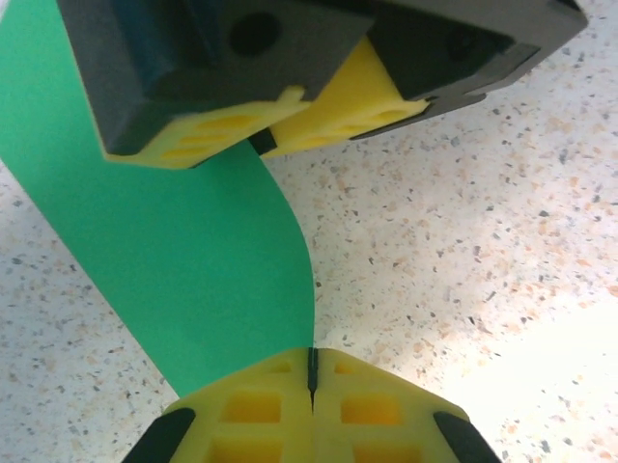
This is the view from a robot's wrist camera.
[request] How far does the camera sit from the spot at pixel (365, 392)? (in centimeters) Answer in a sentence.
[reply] Along the camera's viewing axis, the spot at pixel (365, 392) is 6.9cm out.
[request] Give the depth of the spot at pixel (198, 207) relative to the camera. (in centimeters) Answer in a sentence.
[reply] The range from the camera to the spot at pixel (198, 207) is 14.2cm.
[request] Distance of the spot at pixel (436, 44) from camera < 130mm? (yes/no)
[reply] yes
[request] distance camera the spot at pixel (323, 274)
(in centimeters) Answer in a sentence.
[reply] The range from the camera to the spot at pixel (323, 274) is 14.5cm.
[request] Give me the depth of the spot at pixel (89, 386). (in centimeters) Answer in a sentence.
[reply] The distance between the lens and the spot at pixel (89, 386) is 16.0cm.
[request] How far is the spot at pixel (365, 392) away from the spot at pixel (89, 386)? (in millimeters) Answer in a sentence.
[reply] distance from the spot at pixel (365, 392) to the spot at pixel (89, 386) is roughly 144mm
